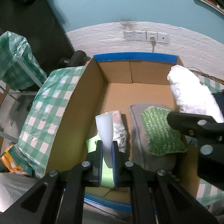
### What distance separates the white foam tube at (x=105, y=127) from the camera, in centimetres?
I'd estimate 11.8cm.

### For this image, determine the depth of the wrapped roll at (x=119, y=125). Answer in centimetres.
21.9cm from the camera.

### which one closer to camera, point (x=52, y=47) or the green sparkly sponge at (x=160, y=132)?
The closer one is the green sparkly sponge at (x=160, y=132).

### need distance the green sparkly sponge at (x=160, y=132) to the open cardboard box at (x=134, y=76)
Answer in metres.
Somewhere around 0.189m.

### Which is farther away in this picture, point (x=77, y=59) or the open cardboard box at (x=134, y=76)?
Point (x=77, y=59) lies farther out.

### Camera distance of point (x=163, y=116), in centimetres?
Maybe 19.3cm.

